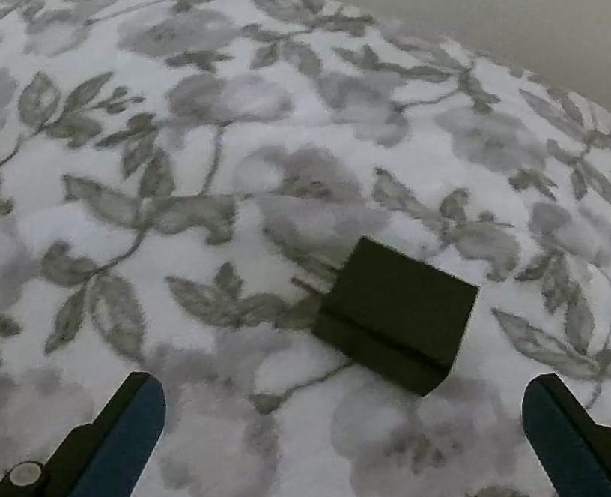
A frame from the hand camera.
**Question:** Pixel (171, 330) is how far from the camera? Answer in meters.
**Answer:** Approximately 0.171m.

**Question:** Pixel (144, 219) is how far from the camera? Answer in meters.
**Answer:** Approximately 0.192m.

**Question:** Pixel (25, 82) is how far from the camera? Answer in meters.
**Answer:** Approximately 0.228m.

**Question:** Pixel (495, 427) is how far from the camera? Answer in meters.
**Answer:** Approximately 0.169m.

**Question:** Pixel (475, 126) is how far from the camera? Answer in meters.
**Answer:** Approximately 0.265m.

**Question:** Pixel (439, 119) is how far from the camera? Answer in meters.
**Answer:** Approximately 0.262m.

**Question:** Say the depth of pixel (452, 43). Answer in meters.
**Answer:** Approximately 0.317m.

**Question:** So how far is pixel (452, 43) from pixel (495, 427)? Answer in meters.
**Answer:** Approximately 0.277m.

